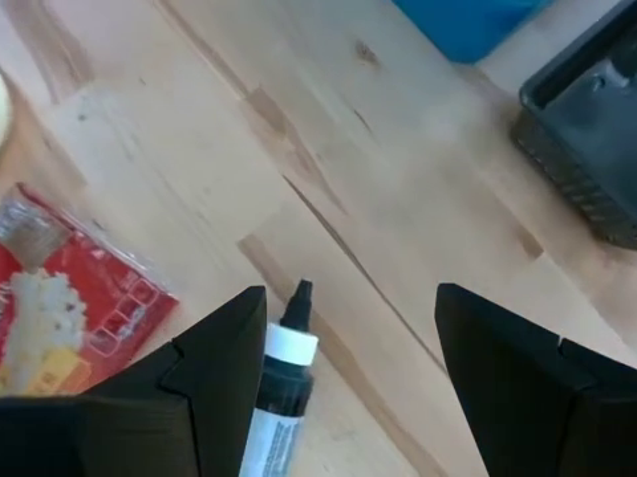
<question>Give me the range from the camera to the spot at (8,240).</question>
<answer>217 millimeters from the camera.</answer>
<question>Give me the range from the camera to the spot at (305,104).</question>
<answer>247 millimeters from the camera.</answer>
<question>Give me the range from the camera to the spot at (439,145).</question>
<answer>245 millimeters from the camera.</answer>
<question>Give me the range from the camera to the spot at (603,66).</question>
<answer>249 millimeters from the camera.</answer>
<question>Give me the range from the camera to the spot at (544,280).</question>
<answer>237 millimeters from the camera.</answer>
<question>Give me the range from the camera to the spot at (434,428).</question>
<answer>227 millimeters from the camera.</answer>
